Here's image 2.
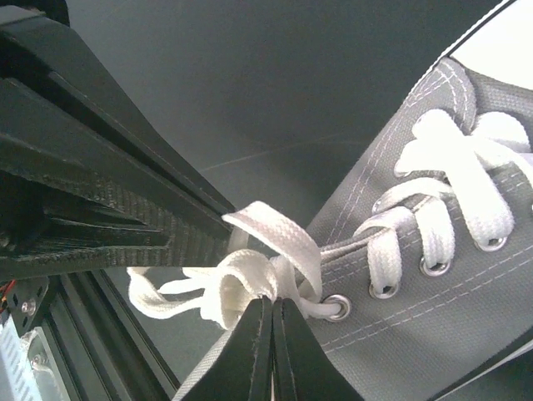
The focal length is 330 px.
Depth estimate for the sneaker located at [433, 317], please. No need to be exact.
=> 0.10m.
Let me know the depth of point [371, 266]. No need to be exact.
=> 0.10m.
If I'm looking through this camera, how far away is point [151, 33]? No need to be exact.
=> 0.31m.
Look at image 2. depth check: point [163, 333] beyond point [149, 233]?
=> Yes.
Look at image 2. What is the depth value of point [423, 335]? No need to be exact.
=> 0.10m.
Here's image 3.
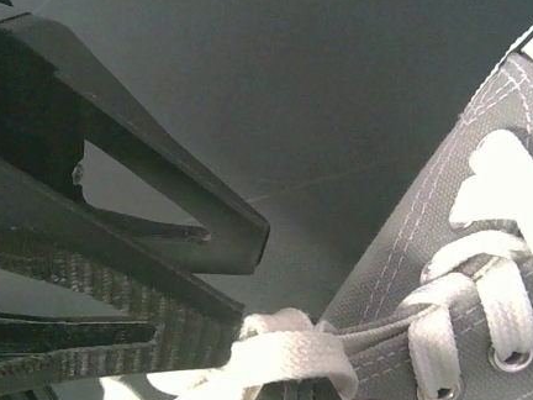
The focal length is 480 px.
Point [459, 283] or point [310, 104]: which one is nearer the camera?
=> Point [459, 283].
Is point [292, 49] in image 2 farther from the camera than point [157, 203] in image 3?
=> No.
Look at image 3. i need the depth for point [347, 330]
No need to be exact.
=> 0.11m.
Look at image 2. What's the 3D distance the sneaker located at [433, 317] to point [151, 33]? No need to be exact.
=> 0.32m.
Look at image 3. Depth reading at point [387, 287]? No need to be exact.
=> 0.12m.
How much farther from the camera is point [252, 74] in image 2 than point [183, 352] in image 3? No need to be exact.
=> 0.13m.
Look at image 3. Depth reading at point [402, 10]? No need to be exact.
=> 0.19m.
